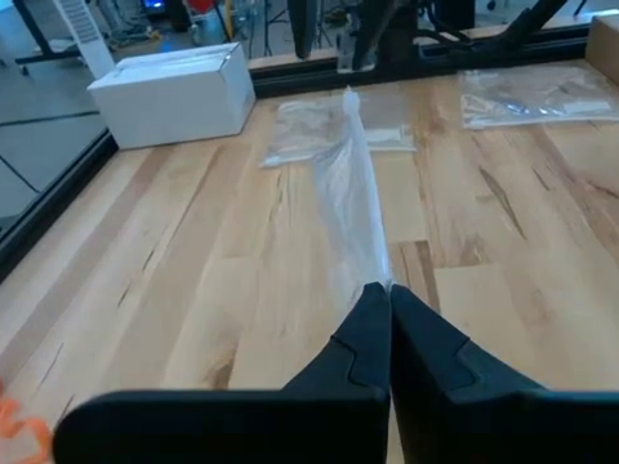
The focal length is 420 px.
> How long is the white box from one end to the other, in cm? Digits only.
17.9
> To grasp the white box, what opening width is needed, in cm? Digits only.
10.6
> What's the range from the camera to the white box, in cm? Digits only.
47.0
